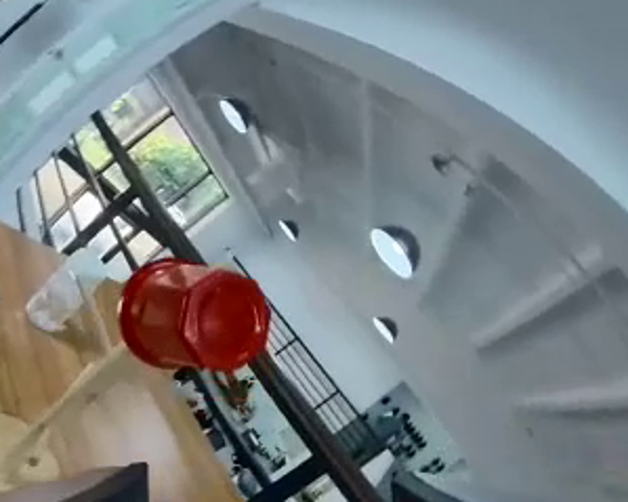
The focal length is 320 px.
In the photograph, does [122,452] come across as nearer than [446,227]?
Yes

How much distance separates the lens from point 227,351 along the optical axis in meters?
0.130

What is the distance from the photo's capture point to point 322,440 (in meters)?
0.731

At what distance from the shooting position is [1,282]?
0.377m

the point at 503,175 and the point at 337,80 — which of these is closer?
the point at 503,175

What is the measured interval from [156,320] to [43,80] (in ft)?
8.466

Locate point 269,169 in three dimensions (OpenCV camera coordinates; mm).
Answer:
(-645, -1250, 4816)

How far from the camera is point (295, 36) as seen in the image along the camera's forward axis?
174.0 centimetres

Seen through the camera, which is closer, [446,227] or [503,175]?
[503,175]

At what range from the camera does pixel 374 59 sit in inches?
55.82

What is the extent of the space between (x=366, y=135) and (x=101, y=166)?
4309mm

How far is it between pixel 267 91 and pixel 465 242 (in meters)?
3.827

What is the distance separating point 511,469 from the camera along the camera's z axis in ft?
14.611

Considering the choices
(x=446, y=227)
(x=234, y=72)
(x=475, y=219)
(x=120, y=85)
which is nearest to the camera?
(x=120, y=85)

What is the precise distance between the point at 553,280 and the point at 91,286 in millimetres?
4149

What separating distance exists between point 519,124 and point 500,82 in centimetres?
24.7

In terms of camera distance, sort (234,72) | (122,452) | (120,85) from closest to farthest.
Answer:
(122,452) < (120,85) < (234,72)

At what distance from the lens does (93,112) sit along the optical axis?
1.529 meters

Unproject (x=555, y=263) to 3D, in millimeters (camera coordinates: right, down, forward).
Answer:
(2593, 34, 3089)

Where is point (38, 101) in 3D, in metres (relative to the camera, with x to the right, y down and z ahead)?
(-1.605, -1.007, 1.481)

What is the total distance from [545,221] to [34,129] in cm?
404.2

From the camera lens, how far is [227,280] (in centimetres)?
13.8

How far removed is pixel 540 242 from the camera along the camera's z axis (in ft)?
10.297
